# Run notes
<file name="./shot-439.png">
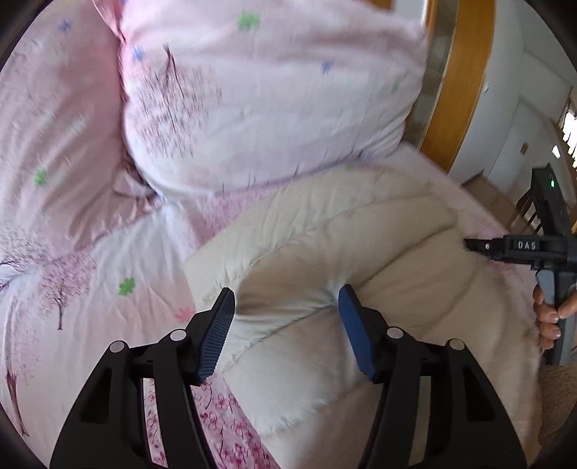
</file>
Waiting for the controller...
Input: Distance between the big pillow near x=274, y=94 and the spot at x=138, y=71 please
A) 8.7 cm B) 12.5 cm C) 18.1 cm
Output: C
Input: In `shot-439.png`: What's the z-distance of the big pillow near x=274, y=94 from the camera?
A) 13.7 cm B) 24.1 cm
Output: B
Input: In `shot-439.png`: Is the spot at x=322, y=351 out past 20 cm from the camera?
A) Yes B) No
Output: B
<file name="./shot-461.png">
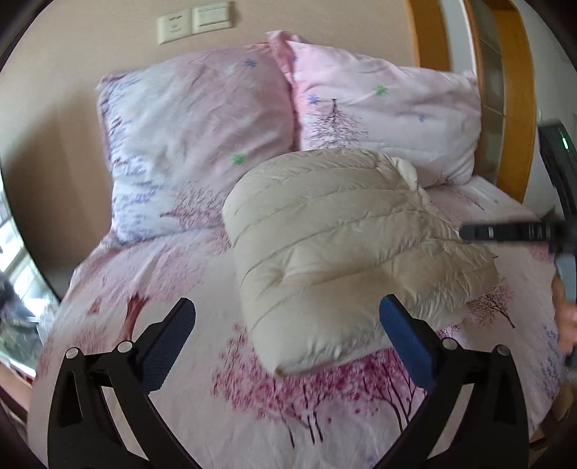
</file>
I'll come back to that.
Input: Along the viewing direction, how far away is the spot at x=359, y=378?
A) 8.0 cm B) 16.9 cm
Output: B
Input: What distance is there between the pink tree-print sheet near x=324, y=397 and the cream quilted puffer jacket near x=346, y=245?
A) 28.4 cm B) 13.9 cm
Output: B
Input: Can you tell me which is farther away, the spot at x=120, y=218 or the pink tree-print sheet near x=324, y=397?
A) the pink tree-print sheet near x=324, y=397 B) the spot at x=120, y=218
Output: B
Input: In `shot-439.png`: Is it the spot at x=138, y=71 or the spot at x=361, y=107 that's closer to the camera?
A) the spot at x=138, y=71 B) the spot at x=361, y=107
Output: A
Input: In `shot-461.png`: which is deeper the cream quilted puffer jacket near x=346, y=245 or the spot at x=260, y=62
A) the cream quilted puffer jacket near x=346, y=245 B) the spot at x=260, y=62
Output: B
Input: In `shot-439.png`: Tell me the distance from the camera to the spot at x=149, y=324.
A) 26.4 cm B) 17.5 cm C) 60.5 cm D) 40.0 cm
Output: B
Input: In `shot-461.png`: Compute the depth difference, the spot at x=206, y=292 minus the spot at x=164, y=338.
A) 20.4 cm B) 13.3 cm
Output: A
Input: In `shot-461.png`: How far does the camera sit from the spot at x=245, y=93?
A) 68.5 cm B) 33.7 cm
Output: B
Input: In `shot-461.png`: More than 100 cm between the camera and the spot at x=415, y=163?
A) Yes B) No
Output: B
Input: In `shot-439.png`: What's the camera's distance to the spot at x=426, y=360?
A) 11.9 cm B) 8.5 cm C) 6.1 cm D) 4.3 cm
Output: C
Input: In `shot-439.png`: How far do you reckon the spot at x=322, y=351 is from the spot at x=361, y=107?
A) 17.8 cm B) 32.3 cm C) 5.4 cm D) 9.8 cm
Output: B
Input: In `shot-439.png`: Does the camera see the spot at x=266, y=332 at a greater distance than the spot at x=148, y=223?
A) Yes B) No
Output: B
